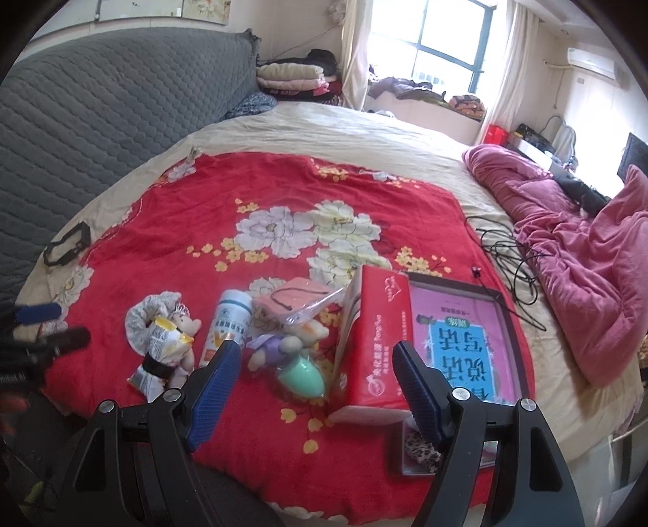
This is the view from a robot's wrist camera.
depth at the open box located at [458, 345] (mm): 338
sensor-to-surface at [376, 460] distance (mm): 224
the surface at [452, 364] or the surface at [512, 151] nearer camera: surface at [452, 364]
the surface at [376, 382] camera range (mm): 214
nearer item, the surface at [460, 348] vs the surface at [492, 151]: surface at [460, 348]
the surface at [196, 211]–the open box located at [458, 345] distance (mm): 571
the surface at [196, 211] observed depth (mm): 493
